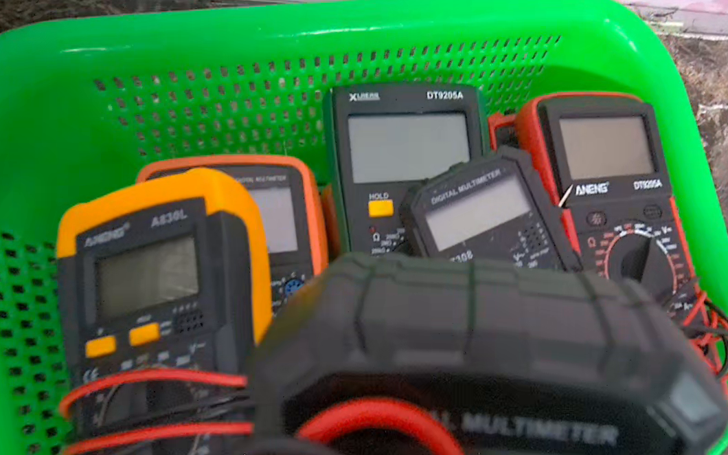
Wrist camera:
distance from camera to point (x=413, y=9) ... 24 centimeters
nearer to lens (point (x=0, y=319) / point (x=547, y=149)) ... point (x=0, y=319)
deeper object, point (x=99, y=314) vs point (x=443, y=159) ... point (x=443, y=159)
